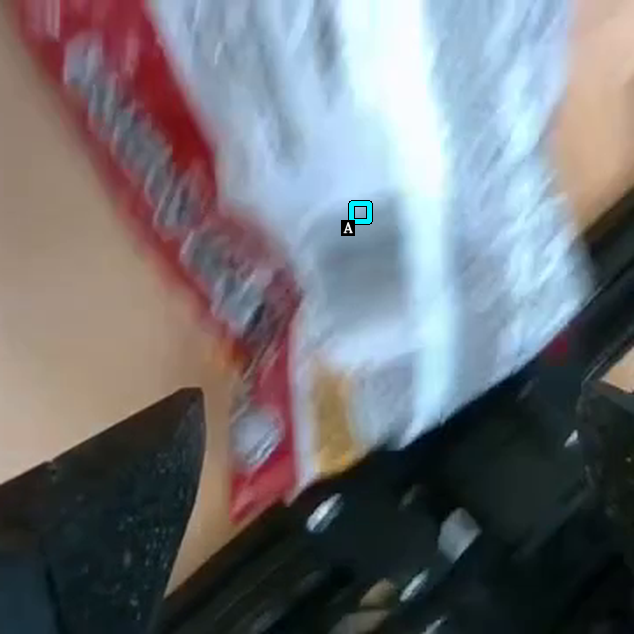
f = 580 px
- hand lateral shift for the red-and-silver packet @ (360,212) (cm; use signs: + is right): -0.7
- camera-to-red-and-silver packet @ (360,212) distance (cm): 11.5
